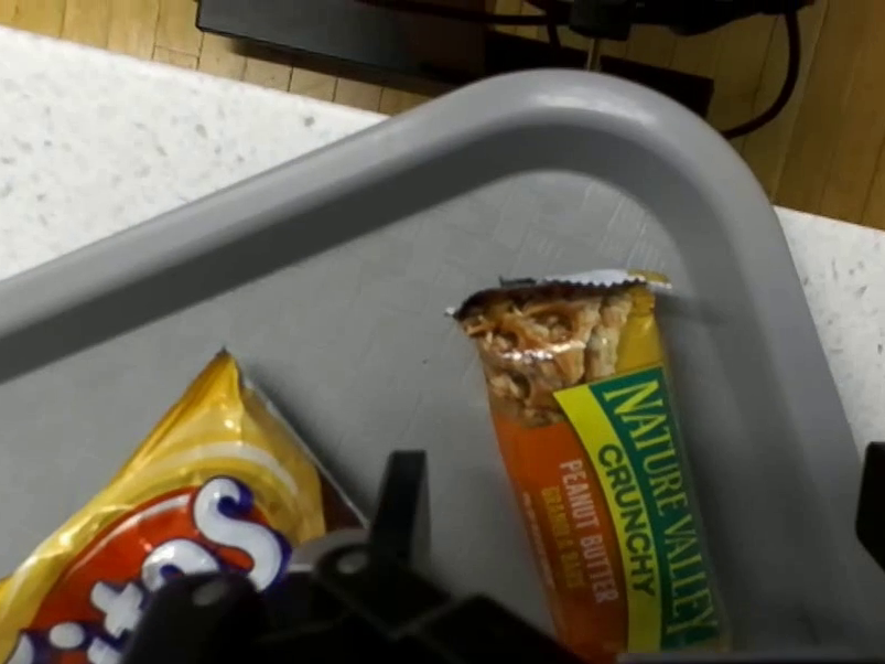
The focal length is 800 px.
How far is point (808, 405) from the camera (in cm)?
19.1
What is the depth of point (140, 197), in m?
0.200
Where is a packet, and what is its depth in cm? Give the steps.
Position in the image: (567, 338)
Endpoints: (512, 482), (681, 452)
Apparent span = sqrt((681 - 512)**2 + (482 - 452)**2) = 172 px
Physical span ~ 3.9 cm
Depth = focal length * physical span / apparent span = 800 * 3.9 / 172 = 18.1 cm
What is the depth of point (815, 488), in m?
0.194
